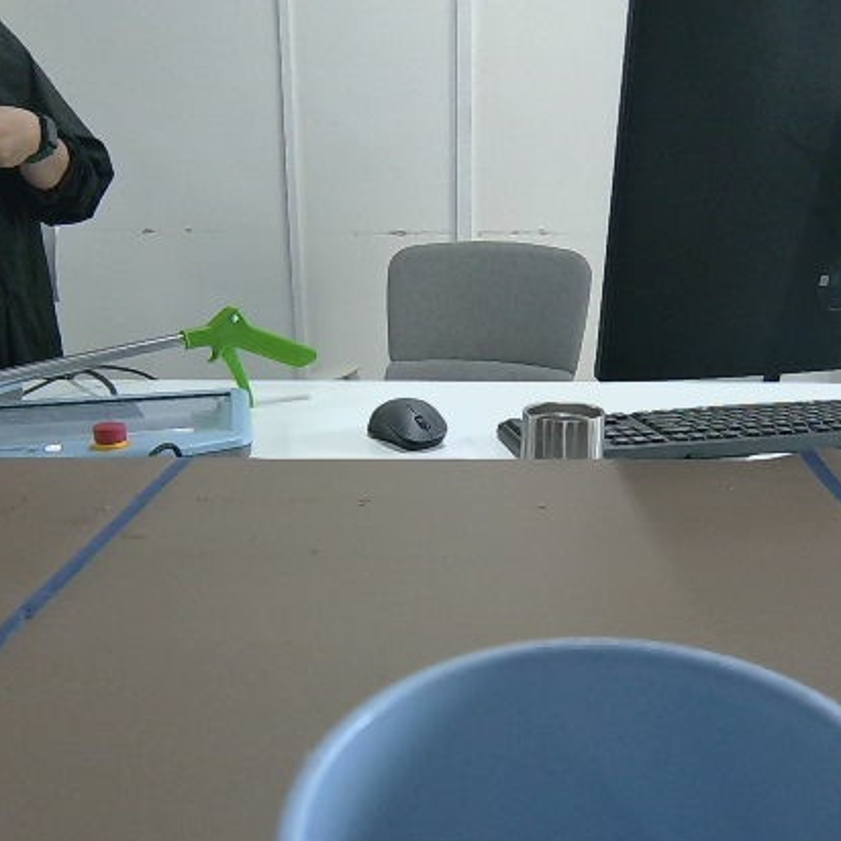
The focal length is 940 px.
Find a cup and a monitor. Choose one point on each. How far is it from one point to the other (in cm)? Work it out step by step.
Cup: pixel (560, 429), depth ≈ 64.0 cm
Monitor: pixel (797, 133), depth ≈ 64.5 cm
Gap in the image plane ≈ 25.9 cm
Depth gap = 64.5 − 64.0 = 0.5 cm
Straight-line distance = √(gap in the image plane² + depth gap²) = √(25.9² + 0.5²) = 25.9 cm
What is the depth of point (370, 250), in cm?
241.3
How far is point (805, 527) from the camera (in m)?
0.501
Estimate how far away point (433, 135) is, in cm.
233.5
